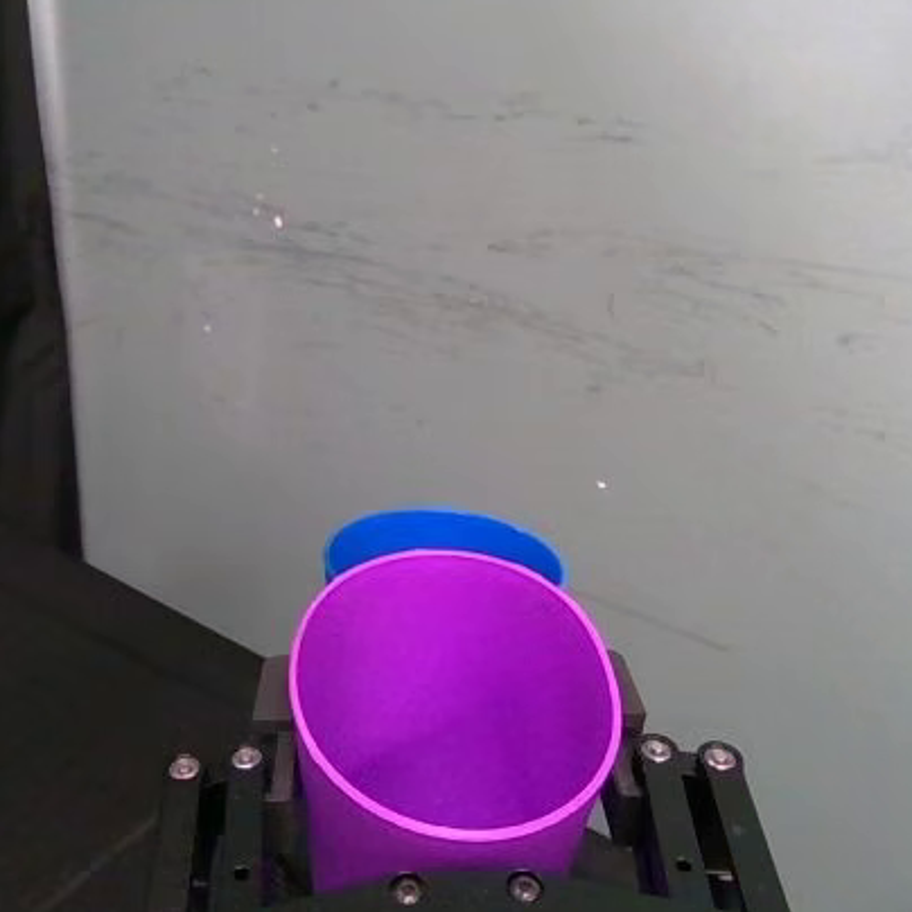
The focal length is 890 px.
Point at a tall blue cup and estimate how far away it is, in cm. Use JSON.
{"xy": [366, 538], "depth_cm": 25.4}
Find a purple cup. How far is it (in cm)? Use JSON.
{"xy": [452, 685], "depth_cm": 17.1}
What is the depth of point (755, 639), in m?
0.599
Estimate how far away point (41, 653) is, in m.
0.470
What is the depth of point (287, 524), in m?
0.853
